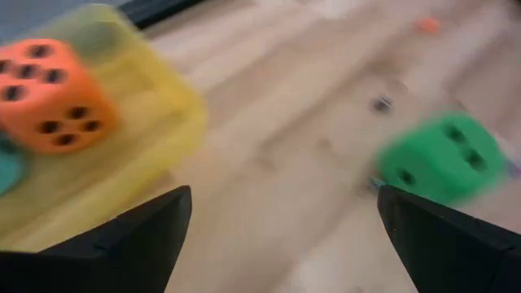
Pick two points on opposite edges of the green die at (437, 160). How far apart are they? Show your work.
True size ≈ 7.4 cm
Opposite edges: (417, 128), (463, 200)
Size in pixels = √((463 - 417)² + (200 - 128)²) = 85 px
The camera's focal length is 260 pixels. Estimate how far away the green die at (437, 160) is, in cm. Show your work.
Distance from the camera = focal length · true size / size in pixels = 260 · 7.4 / 85 = 22.6 cm
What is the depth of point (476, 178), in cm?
23.0
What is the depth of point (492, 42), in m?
0.41
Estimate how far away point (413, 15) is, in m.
0.42
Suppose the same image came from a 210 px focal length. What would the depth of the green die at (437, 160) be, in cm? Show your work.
Distance from the camera = focal length · true size / size in pixels = 210 · 7.4 / 85 = 18.3 cm
